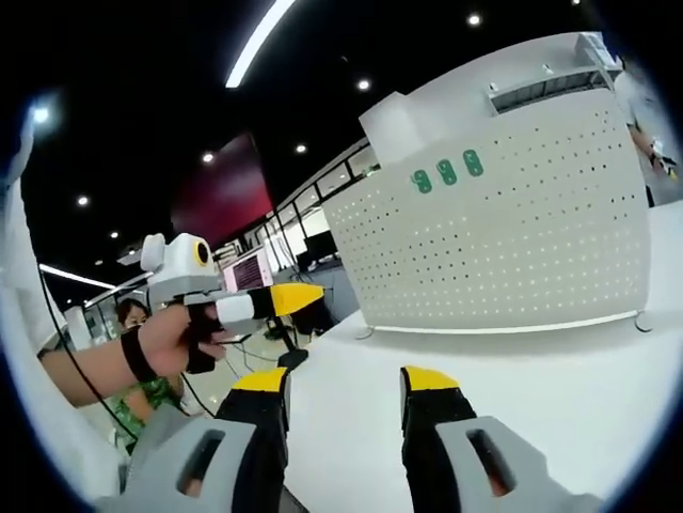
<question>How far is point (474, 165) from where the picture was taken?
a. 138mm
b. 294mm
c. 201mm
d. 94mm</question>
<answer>b</answer>
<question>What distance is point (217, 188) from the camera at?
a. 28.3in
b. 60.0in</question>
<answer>a</answer>
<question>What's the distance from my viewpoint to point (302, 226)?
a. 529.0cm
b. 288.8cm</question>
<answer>a</answer>
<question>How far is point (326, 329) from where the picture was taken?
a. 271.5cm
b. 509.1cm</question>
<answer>a</answer>
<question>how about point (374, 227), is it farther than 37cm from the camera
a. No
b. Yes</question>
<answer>b</answer>
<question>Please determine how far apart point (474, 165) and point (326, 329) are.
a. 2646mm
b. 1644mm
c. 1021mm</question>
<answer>a</answer>
